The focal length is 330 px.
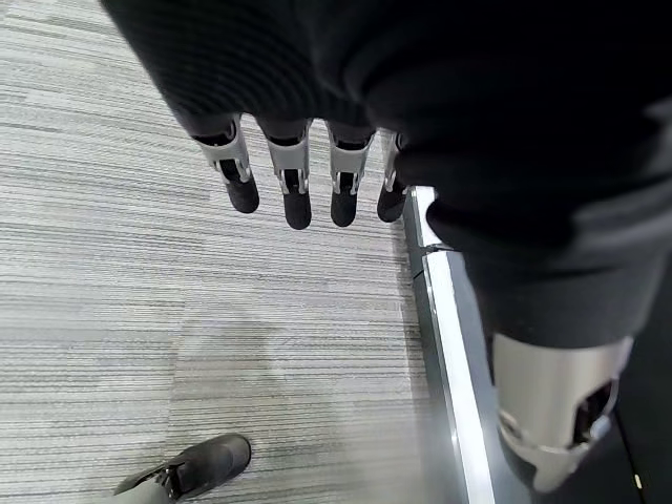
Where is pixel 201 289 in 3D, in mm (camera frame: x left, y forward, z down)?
(238, 551, 31)

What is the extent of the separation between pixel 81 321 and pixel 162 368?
0.139 meters

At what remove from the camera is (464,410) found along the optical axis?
53.6 centimetres

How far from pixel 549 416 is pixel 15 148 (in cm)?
81.2

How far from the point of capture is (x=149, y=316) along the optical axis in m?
0.523

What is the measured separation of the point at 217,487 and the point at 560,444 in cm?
53.7

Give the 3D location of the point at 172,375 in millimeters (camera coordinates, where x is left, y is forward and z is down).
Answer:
(262, 506, 160)

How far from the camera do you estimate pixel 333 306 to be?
594 mm

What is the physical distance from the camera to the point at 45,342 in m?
0.480

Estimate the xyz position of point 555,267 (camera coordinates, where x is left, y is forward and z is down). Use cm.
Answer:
(-3.5, 5.4, -0.1)

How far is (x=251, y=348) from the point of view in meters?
0.542

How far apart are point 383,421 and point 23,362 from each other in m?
0.544

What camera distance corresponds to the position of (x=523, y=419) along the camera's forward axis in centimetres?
7.2

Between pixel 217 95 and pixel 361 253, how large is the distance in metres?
0.571

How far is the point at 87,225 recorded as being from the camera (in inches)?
21.39

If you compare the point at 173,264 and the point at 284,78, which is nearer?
the point at 284,78

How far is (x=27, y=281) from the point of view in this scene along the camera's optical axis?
1.642 ft

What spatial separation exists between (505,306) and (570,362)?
0.050 ft

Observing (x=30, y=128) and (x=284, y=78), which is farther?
(x=30, y=128)

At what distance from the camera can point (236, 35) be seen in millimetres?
63

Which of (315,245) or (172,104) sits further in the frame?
(315,245)
